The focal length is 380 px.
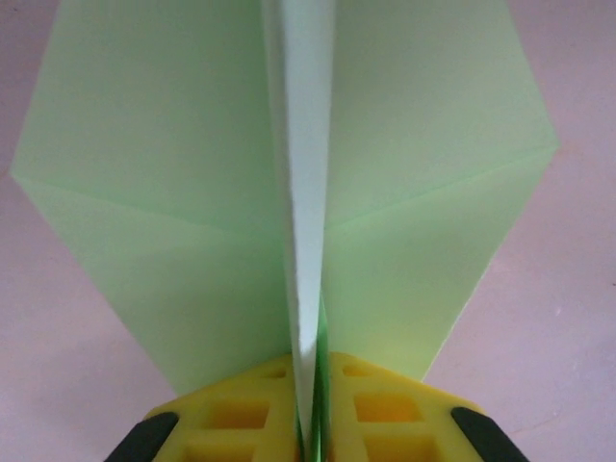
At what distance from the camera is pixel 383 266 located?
0.310ft

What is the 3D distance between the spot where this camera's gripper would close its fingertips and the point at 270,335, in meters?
0.014

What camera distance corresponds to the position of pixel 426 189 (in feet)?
0.300

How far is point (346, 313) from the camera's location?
9.6 centimetres

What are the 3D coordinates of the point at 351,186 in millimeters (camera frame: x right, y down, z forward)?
(10, -10, 89)

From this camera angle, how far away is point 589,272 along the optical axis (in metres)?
0.100

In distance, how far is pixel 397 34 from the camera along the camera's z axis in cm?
8.3

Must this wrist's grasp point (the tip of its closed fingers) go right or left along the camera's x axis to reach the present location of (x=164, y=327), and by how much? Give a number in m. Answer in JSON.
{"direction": "left", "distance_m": 0.038}

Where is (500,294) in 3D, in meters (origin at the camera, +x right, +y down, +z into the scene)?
(0.051, 0.017, 0.100)

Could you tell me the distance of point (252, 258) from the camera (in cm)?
9.2

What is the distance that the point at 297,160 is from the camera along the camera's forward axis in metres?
0.084

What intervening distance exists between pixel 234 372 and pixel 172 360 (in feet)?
0.053

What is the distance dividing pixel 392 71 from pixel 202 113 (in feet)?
0.144

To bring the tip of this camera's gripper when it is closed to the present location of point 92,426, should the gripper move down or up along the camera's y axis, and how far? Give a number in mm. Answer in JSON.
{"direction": "down", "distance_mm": 18}

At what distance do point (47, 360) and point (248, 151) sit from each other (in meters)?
0.075

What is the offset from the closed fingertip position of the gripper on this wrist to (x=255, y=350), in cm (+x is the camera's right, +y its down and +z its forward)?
(-1.5, -0.4, 0.3)

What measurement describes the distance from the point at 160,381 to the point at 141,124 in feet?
0.215

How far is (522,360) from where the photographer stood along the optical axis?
0.105m

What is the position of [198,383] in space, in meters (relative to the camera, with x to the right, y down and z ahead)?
(-0.029, 0.040, 0.099)

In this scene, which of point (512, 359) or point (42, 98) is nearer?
point (42, 98)

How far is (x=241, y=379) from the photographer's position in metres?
0.076

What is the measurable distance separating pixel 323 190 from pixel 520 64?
0.054 metres
